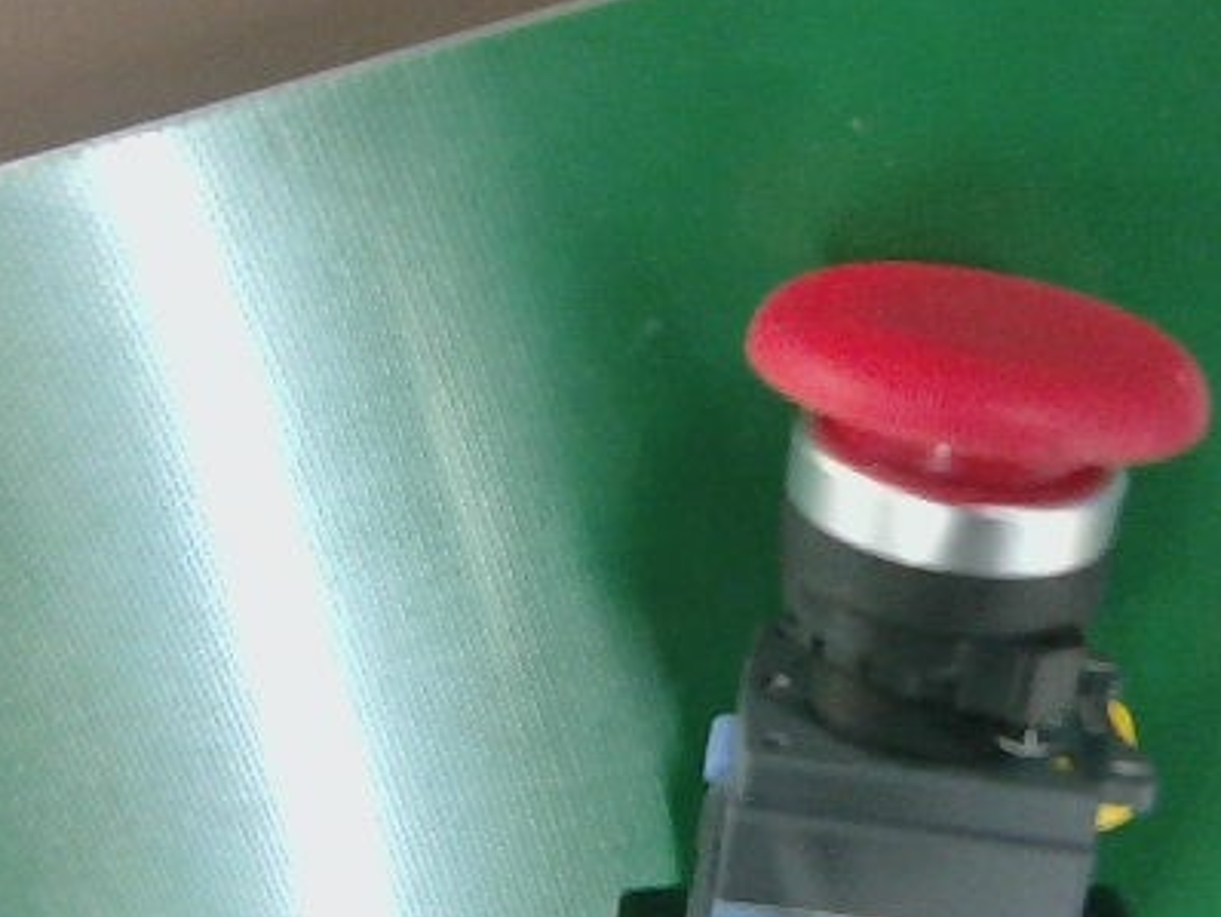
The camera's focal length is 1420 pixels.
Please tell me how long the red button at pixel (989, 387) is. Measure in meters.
Approximately 0.040 m.
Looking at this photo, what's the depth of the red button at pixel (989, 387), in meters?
Approximately 0.117 m.
